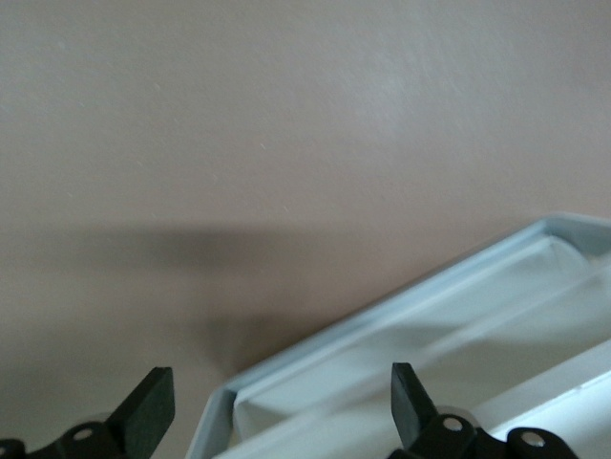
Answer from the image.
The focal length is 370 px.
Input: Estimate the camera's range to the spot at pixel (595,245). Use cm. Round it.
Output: 22 centimetres
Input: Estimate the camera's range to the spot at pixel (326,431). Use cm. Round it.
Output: 20 centimetres
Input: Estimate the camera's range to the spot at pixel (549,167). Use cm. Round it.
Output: 25 centimetres
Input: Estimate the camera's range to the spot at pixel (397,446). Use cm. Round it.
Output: 19 centimetres
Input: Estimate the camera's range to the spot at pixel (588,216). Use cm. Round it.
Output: 26 centimetres
